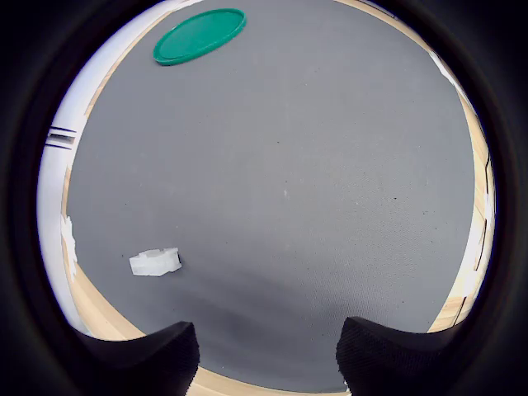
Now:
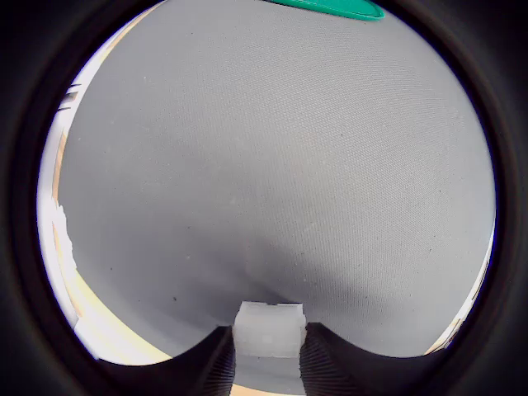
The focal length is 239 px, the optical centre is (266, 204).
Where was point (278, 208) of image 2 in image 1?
[157, 183]
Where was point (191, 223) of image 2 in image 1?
[126, 201]
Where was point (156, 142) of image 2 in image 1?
[114, 163]
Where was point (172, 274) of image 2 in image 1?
[121, 236]
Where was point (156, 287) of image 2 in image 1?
[115, 250]
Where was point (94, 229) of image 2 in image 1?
[88, 222]
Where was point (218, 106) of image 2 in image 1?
[135, 139]
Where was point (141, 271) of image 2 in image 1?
[108, 241]
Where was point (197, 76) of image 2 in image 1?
[129, 126]
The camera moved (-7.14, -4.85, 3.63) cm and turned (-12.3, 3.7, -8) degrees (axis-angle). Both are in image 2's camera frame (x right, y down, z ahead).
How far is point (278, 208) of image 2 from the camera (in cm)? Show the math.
Match in image 1: (157, 183)
Lens distortion: too large to triangulate
Depth ≈ 7.7 cm
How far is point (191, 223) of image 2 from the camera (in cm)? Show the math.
Match in image 1: (126, 201)
Lens distortion: too large to triangulate
Depth ≈ 8.0 cm
